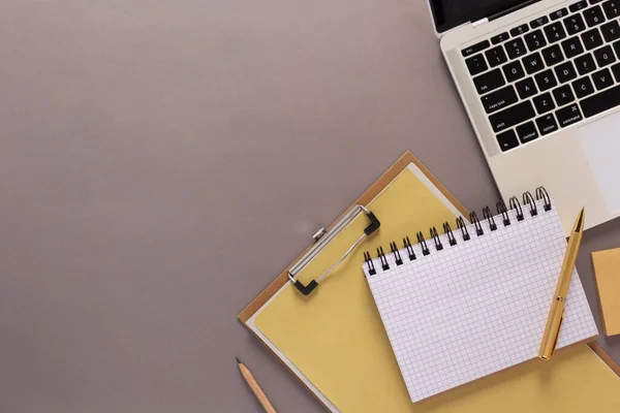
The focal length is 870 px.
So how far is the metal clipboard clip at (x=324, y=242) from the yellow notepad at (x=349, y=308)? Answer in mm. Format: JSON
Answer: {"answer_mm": 66}
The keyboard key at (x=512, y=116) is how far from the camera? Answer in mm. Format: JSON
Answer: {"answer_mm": 774}
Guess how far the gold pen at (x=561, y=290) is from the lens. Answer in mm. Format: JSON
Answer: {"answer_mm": 779}
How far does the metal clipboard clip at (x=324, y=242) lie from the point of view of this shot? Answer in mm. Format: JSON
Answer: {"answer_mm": 800}
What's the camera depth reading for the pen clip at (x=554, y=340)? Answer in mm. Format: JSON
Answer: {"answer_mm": 773}
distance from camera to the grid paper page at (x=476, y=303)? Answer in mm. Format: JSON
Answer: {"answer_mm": 788}
